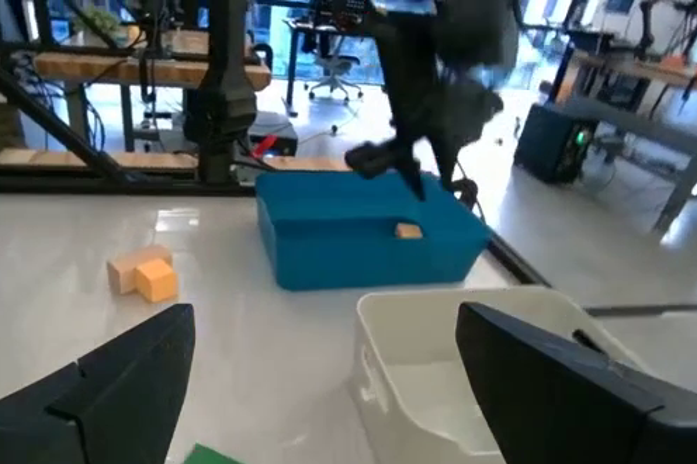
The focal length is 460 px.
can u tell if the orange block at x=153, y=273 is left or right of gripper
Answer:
Left, as far as I can tell.
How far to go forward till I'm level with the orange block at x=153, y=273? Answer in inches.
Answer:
12.5 in more.
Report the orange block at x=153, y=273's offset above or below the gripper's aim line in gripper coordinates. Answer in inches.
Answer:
You'd move 4.9 in down.
